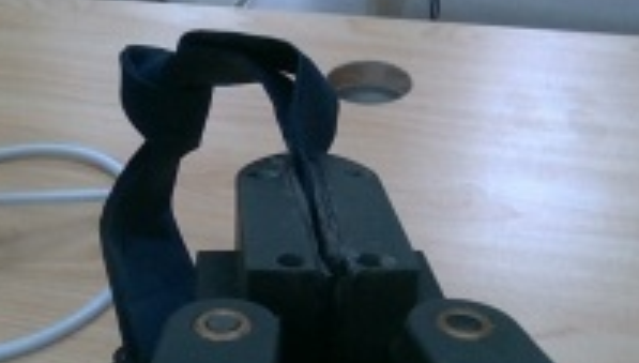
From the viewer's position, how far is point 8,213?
0.312m

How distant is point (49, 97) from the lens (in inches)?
15.45

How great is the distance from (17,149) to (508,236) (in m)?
0.240

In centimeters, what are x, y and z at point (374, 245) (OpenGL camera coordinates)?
(0.6, -0.8, -8.5)

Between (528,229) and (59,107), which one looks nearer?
(528,229)

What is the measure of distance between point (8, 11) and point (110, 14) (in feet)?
0.260

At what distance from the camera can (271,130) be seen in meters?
0.365

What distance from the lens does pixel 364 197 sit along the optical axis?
9.8 cm

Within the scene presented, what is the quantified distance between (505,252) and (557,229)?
28 millimetres

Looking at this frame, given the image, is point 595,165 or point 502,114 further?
point 502,114

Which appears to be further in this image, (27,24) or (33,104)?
(27,24)

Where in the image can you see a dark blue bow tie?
(171, 101)

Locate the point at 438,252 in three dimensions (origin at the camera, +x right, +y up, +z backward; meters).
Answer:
(0.048, -0.029, -0.297)

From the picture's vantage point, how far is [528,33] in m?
0.447

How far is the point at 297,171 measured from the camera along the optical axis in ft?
0.367

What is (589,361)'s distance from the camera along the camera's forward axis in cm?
25.5

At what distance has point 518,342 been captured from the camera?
7.2 centimetres

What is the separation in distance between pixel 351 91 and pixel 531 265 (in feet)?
0.493
